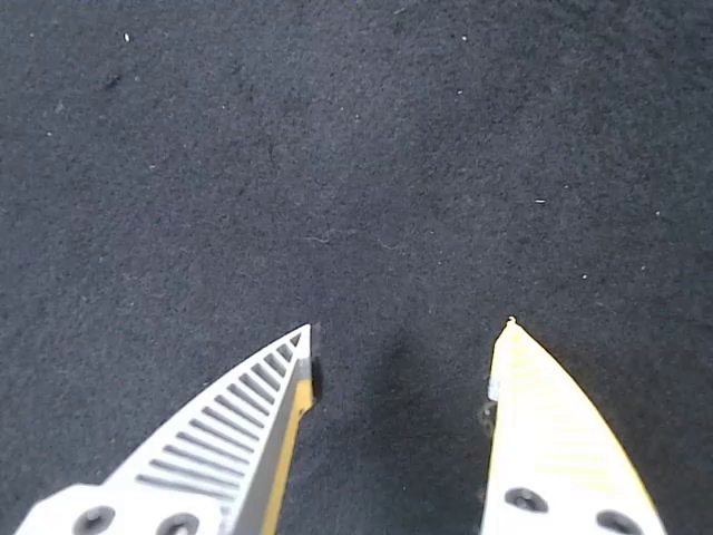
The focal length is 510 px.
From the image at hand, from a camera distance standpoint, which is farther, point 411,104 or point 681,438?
point 411,104

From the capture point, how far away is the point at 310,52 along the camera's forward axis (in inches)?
6.42

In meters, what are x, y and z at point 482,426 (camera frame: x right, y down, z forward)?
(0.037, 0.044, 0.136)

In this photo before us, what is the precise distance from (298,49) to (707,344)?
147 millimetres

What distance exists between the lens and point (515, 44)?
157mm

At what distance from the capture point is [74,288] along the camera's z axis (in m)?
0.155

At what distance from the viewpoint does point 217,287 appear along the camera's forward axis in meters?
0.151

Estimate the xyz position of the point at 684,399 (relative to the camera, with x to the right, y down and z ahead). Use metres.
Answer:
(0.089, 0.036, 0.133)

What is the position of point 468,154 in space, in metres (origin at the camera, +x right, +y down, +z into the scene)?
(0.037, -0.032, 0.152)

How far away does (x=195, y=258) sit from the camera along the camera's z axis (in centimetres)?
15.3

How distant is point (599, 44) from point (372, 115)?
0.236ft

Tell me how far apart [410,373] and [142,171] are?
104 mm

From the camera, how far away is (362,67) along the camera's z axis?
0.526ft

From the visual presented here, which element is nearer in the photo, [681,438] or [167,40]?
[681,438]

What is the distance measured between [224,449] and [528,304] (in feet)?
0.301

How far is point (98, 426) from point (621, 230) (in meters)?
0.159

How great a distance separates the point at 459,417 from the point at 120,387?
9.7 centimetres

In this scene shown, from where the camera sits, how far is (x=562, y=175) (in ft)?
0.484

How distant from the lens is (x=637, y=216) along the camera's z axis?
0.143m

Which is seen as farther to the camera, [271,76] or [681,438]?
[271,76]

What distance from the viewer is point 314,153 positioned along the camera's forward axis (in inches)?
6.15
